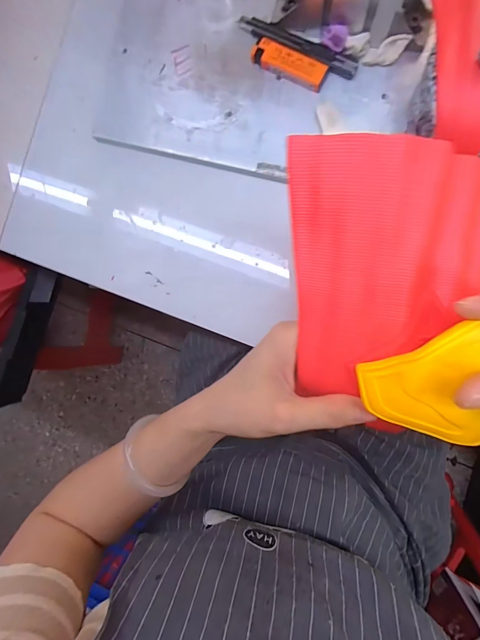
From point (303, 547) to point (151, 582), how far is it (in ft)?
0.39

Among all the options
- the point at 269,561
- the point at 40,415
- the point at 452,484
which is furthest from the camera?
the point at 40,415

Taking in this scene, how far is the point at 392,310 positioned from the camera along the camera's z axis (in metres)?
0.18

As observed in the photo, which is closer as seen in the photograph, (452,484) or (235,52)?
(235,52)

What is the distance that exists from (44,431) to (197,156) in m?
1.38

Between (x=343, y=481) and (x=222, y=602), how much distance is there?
197mm

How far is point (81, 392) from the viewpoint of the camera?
4.096 ft

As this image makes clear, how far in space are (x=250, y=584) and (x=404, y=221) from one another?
242 millimetres

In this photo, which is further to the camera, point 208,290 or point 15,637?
point 208,290

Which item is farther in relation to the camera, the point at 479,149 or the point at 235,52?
the point at 235,52

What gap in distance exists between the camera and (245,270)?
0.36m

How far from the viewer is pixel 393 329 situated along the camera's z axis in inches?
7.33

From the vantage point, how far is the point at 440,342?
0.533 ft

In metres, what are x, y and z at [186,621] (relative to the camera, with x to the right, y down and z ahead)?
(-0.032, 0.178, 0.192)

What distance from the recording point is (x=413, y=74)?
32.0 cm

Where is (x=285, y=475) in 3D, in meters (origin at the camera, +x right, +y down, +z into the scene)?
(0.049, 0.168, 0.349)

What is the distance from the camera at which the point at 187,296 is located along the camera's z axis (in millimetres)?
377

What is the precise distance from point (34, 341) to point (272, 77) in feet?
2.09

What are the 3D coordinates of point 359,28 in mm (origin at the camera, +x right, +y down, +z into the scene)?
(115, -282, 313)

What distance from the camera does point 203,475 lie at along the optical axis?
0.38m

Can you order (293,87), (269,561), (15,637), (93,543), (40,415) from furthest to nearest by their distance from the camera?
1. (40,415)
2. (293,87)
3. (93,543)
4. (269,561)
5. (15,637)

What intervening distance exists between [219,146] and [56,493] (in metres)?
0.38

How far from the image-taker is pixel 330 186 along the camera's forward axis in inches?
6.62
